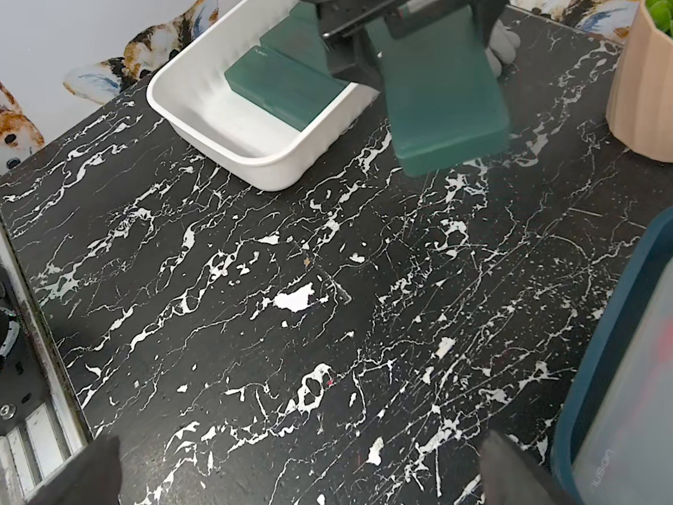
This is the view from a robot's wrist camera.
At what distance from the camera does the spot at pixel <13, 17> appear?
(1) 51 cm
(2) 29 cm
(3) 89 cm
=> 1
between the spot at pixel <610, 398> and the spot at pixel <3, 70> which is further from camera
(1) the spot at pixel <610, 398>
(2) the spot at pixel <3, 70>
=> 2
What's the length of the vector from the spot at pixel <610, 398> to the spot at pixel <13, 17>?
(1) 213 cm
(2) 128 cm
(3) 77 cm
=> 3
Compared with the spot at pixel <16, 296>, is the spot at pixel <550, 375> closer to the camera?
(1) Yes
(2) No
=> 1
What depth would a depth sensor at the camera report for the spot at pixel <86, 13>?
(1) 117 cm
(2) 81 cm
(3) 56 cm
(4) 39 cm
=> 3
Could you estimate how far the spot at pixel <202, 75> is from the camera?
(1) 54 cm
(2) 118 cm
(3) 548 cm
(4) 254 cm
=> 1
